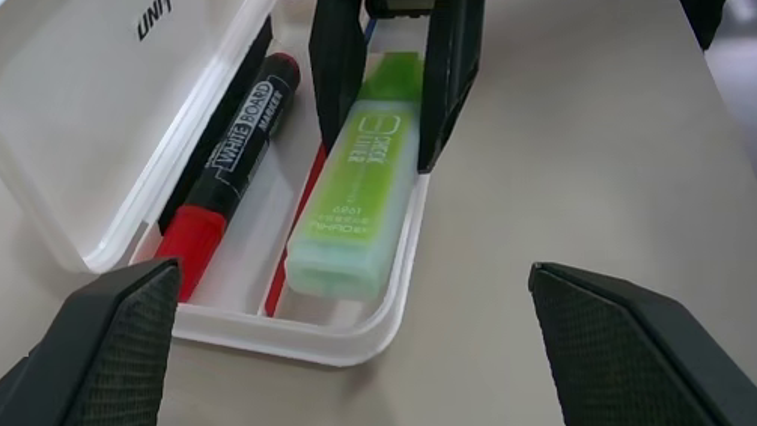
In this picture, how far from the camera is the lime-green highlighter at pixel column 363, row 176 (mm)? A rough figure will do.
=> 162 mm
How far should the jaws open to grab the lime-green highlighter at pixel column 363, row 176 (mm)? A rough figure will do.
=> 25 mm
